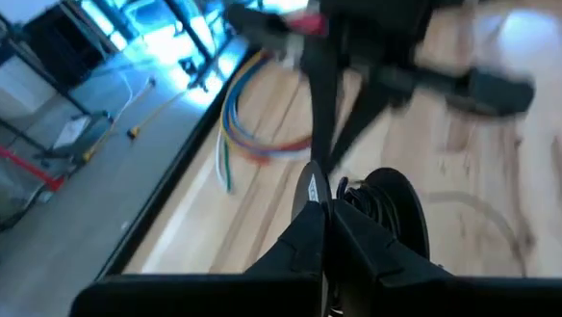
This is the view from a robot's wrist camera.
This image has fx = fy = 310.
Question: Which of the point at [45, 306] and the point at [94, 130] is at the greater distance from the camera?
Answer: point at [94, 130]

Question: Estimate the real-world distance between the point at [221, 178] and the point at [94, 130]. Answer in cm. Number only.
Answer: 318.9

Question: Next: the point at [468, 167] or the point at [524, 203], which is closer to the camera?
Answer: point at [524, 203]

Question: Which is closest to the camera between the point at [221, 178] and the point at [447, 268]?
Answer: point at [447, 268]

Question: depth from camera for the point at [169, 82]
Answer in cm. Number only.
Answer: 328.3

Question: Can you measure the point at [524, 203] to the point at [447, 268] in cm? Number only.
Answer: 8.8

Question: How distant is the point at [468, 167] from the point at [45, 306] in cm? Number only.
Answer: 223.8

